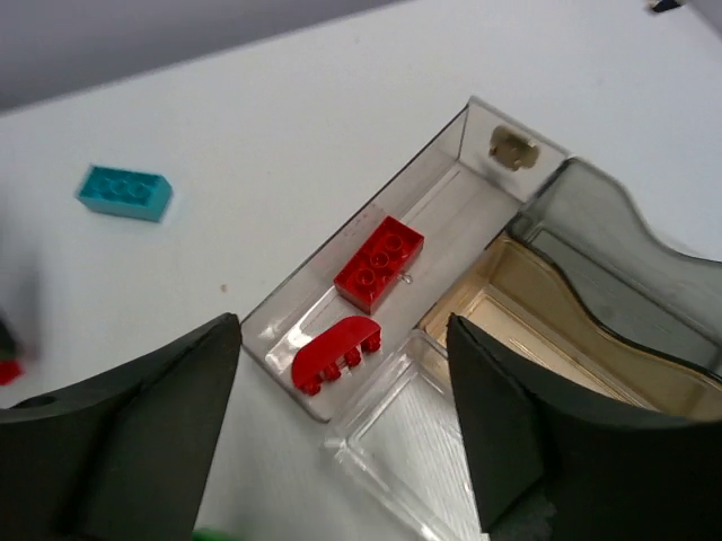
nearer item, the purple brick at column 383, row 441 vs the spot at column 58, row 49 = Not visible
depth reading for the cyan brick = 34.7 cm
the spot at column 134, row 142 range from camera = 39.4 cm
